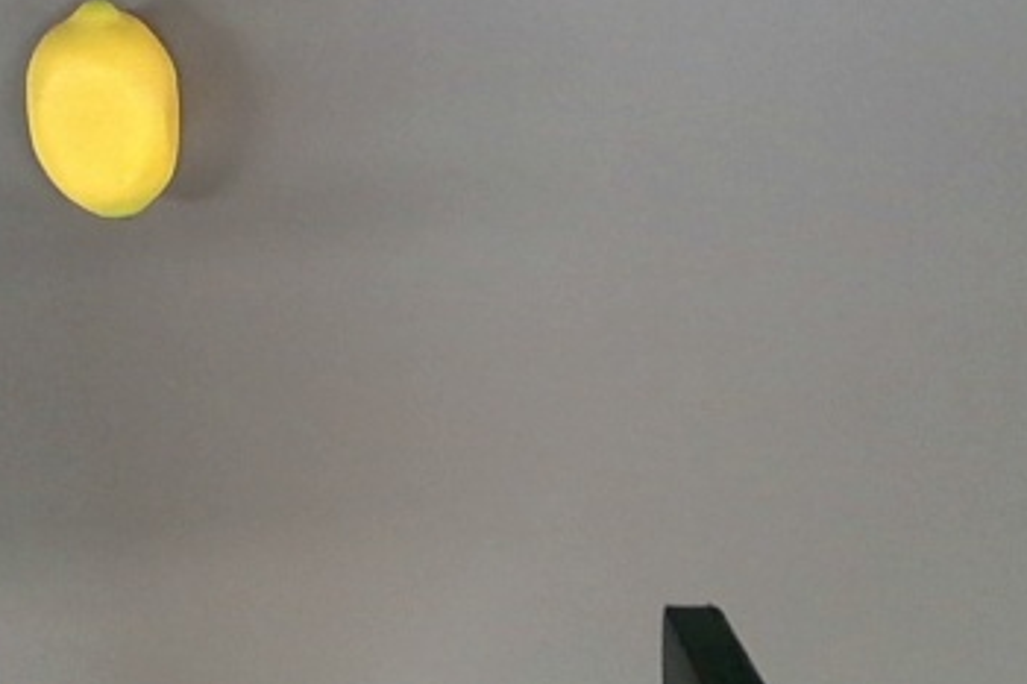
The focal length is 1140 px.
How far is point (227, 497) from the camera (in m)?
0.573
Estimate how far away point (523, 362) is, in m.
0.554
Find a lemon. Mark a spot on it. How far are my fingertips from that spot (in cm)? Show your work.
Where the fingertips would meet: at (328, 629), depth: about 16.4 cm
Lemon: at (98, 80), depth: about 45.4 cm
Forward = object depth - fingertip depth = 45.4 - 16.4 = 29.0 cm
Right of the fingertips: about -11.1 cm
Down from the fingertips: about -11.4 cm
Distance = sqrt(forward^2 + right^2 + down^2) = sqrt(29.0^2 + (-11.1)^2 + (-11.4)^2) = 33.1 cm
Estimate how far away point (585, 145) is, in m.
0.521
